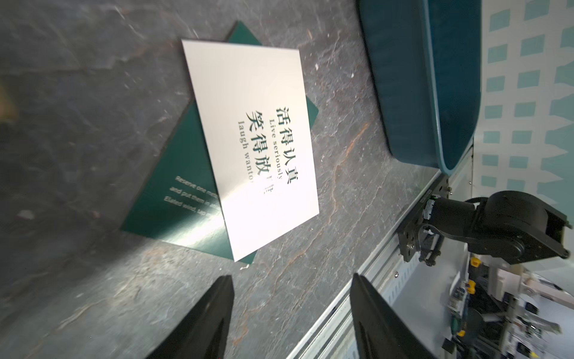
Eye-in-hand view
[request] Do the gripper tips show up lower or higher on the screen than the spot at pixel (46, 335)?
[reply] Higher.
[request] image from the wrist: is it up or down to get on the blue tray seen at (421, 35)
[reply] up
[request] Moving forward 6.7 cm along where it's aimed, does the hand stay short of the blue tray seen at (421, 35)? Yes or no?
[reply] Yes.
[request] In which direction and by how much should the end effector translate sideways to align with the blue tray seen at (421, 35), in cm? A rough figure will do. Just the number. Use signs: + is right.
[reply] 11
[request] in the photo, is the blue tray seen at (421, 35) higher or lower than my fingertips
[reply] Higher.
